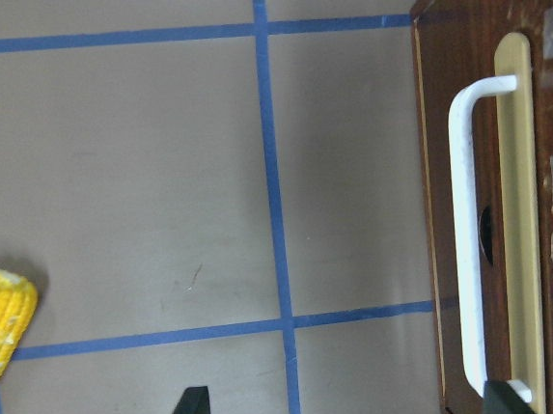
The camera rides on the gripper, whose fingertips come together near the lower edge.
**Question:** In order to align with the white handle at (x=464, y=240), should the arm translate left or right?
**Answer:** right

**Question:** Looking at this photo, what's the depth of the white handle at (x=464, y=240)? I need it in mm. Roughly is fine. Write numbers in words.
**Answer:** two hundred twenty-six millimetres

**Question:** on the wrist cam picture how far up or down is the white handle at (x=464, y=240) from where the fingers aim
I need it in mm. Roughly is fine. Write numbers in words.
**Answer:** forty-six millimetres up

